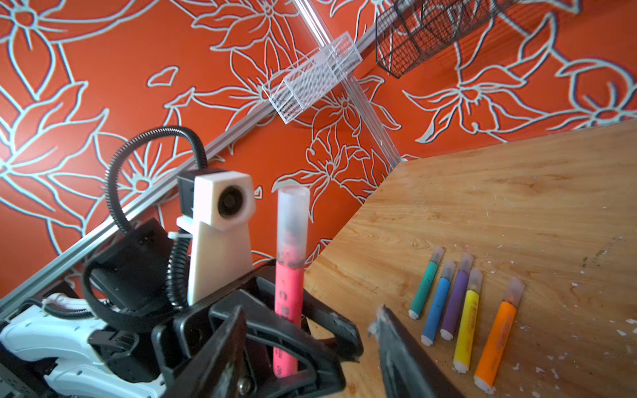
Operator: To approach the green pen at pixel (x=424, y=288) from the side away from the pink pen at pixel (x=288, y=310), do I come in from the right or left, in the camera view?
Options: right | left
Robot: right
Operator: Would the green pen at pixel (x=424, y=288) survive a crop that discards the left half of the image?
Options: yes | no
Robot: yes
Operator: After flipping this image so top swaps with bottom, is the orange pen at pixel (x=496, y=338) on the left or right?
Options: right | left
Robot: right
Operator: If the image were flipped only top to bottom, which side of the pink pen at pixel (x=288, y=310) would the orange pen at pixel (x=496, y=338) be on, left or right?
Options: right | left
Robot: right
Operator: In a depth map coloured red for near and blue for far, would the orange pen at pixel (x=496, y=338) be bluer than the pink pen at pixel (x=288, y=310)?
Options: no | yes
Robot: yes
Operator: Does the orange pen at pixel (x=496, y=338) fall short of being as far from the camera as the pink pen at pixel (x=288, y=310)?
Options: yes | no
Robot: no
